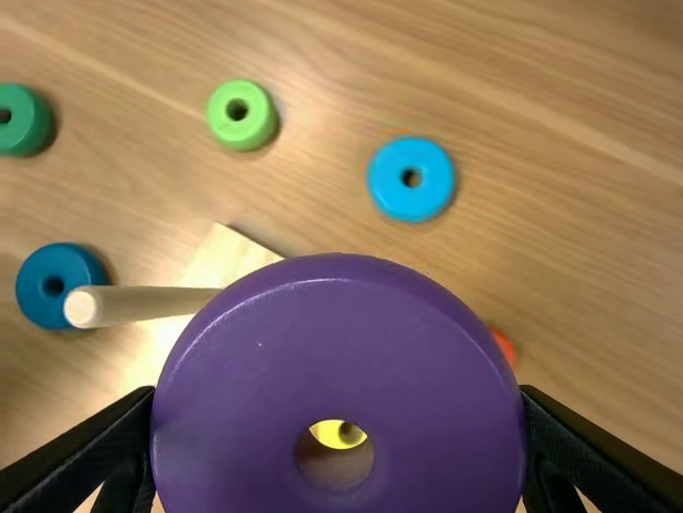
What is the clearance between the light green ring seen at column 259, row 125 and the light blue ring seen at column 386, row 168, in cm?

8cm.

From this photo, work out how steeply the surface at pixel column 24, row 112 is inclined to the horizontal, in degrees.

1 degree.

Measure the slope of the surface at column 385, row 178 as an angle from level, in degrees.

2 degrees.

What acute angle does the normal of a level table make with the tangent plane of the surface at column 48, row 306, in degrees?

88 degrees.

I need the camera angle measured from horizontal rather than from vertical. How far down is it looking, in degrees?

85 degrees.

